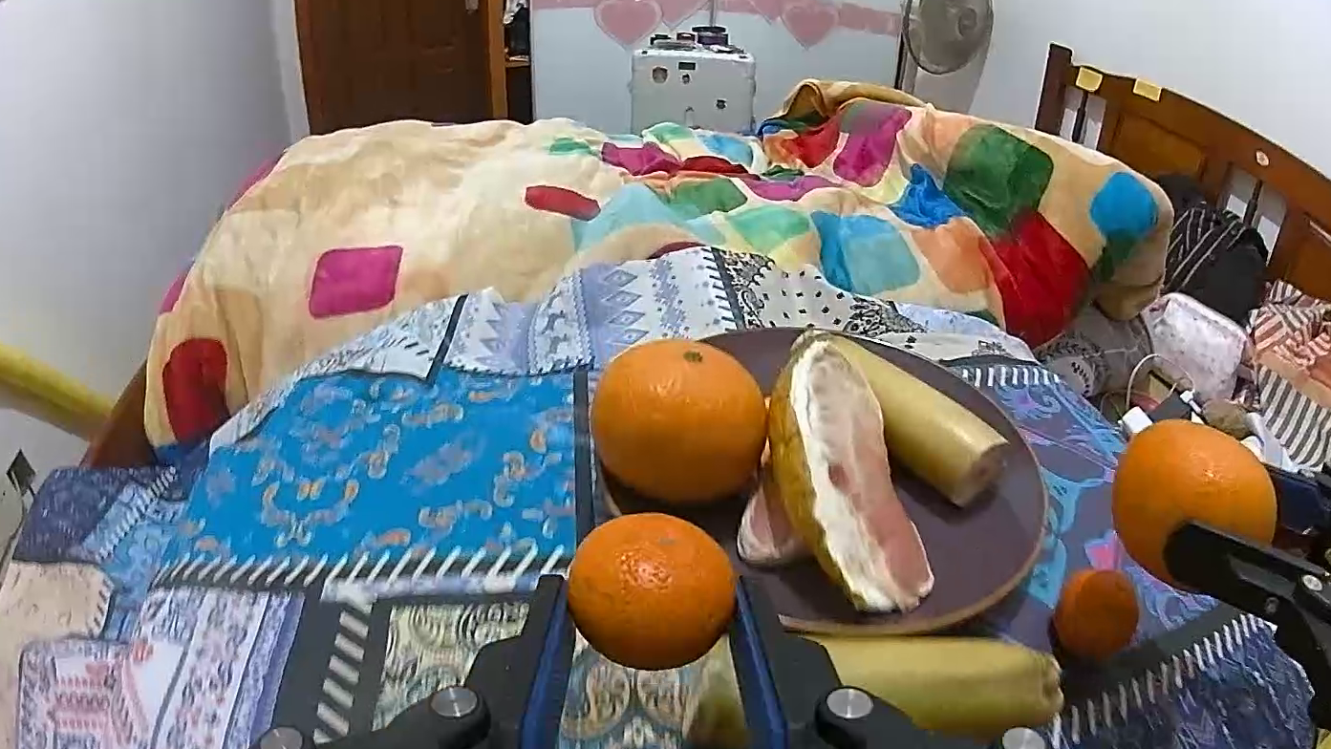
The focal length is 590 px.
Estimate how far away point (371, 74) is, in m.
1.957
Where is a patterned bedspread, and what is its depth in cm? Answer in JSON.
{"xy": [320, 570], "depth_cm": 21.0}
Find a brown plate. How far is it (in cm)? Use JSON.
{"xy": [984, 549], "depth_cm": 20.2}
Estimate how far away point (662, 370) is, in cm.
20.7
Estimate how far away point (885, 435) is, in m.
0.241
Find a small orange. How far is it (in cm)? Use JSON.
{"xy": [650, 584], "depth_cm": 10.2}
